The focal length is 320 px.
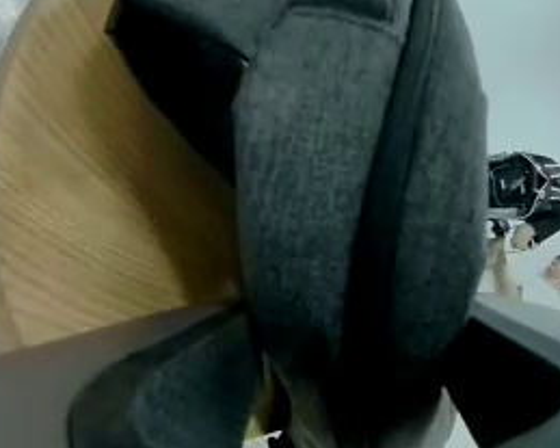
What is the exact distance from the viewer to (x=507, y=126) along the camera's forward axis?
2.169m

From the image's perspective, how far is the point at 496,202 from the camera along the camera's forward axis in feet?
4.109

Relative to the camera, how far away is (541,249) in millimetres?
1760

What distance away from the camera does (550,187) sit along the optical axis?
1.137m
